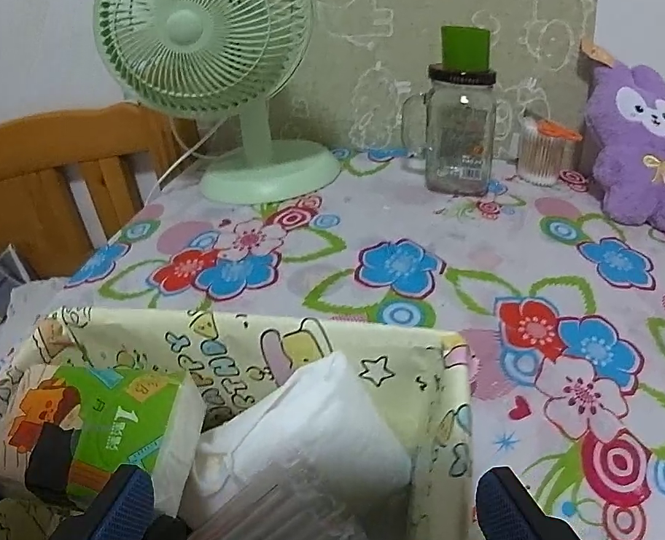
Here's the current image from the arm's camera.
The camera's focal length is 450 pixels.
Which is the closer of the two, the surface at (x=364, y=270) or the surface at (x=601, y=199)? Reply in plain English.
Comparing how far the surface at (x=364, y=270) and the surface at (x=601, y=199) are from the camera, the nearer is the surface at (x=364, y=270).
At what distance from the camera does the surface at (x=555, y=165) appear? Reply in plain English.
By my estimate, the surface at (x=555, y=165) is 50.5 cm from the camera.
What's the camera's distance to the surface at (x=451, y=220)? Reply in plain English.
In this image, the depth of the surface at (x=451, y=220) is roughly 44.5 cm.
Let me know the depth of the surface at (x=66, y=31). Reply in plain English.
Measured from the camera, the surface at (x=66, y=31) is 57.9 cm away.
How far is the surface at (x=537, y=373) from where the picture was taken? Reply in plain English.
In camera coordinates, the surface at (x=537, y=373) has a depth of 27.1 cm.
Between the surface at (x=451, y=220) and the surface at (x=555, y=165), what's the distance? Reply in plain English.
From the surface at (x=451, y=220) to the surface at (x=555, y=165) it is 19.0 cm.
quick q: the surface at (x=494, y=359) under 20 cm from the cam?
no
